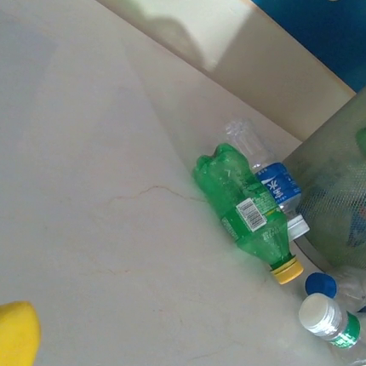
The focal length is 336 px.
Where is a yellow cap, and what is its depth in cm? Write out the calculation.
Position in the image: (288, 271)
Edge pixels: (275, 279), (300, 263)
Apparent size = √((300 − 275)² + (279 − 263)²) = 30 px
Real size ≈ 3.0 cm
Depth = focal length × real size / apparent size = 336 × 3.0 / 30 = 33.6 cm
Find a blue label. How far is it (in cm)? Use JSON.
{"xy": [269, 175], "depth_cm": 39.1}
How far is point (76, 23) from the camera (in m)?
0.423
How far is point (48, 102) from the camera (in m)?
0.319
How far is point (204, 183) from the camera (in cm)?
36.9
